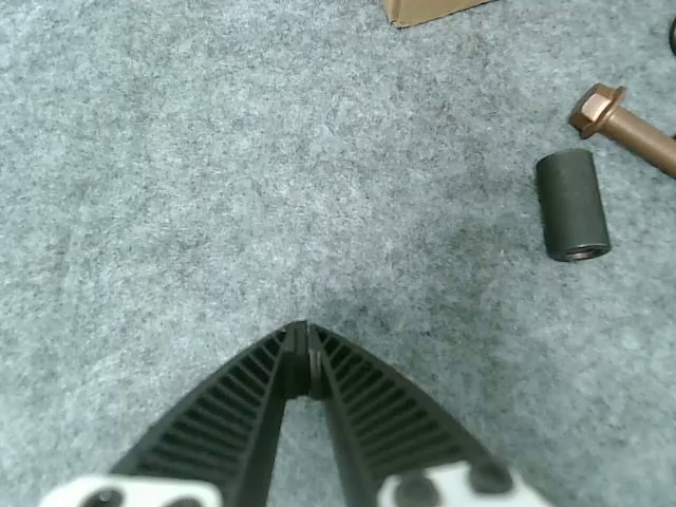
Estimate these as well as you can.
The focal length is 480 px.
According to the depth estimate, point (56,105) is 18 centimeters from the camera.
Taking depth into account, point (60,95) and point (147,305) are 9 centimeters apart.
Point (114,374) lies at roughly 15 centimeters from the camera.
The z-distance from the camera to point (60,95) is 18 centimeters.
